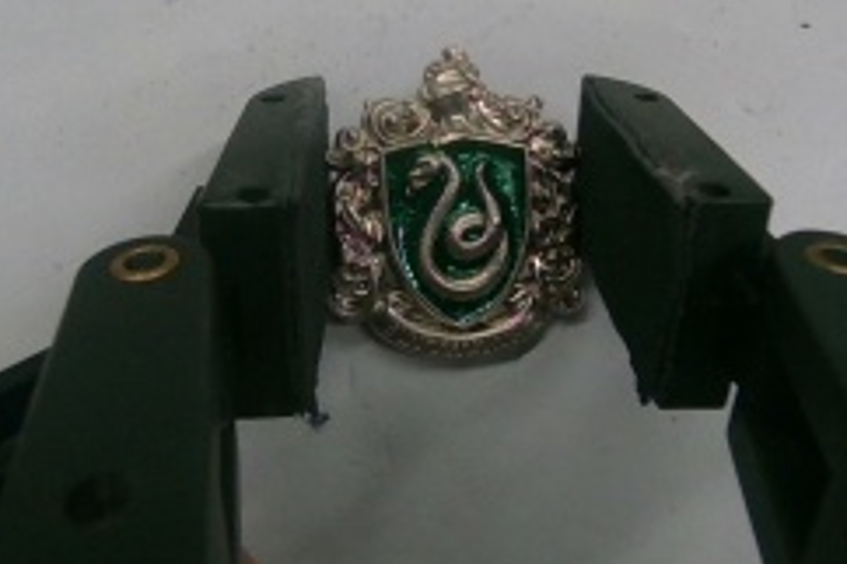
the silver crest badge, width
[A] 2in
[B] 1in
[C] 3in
[B]
